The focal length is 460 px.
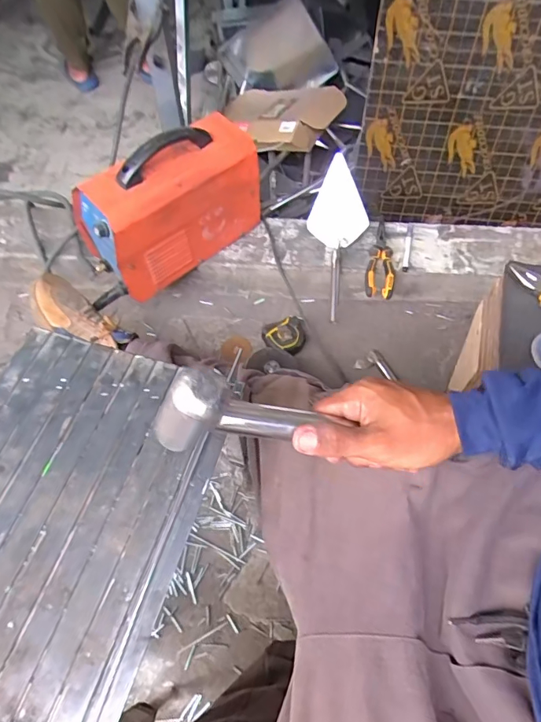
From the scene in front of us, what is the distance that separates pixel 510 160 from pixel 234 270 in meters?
0.627

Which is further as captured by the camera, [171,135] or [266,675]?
[171,135]

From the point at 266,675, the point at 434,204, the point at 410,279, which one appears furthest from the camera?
the point at 434,204

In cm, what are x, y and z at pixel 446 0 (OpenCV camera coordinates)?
(29.4, -60.3, 76.1)

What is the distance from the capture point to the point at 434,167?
0.984m

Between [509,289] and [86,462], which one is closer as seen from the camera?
[86,462]

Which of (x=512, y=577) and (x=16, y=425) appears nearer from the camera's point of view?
(x=512, y=577)

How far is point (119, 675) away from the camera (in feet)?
1.154

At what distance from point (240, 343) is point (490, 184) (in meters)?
0.655

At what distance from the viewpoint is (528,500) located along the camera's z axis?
381 millimetres

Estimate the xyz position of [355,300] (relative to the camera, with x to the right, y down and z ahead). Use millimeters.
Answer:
(187, -132, 1000)

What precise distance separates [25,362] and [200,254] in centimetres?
50.0

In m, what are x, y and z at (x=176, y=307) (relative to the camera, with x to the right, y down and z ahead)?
(-0.207, -0.117, 1.005)

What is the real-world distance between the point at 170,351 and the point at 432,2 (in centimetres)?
74.2

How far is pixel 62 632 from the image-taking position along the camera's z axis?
36.6 centimetres

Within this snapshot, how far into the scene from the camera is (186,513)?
414mm

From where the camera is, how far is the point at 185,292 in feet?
3.313

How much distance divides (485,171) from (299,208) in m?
0.475

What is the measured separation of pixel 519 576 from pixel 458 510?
0.064 meters

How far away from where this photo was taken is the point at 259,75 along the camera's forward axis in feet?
4.781

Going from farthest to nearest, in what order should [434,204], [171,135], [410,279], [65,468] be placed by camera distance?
[434,204]
[410,279]
[171,135]
[65,468]

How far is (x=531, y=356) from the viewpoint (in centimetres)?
59.3

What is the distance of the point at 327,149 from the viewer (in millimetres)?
1543
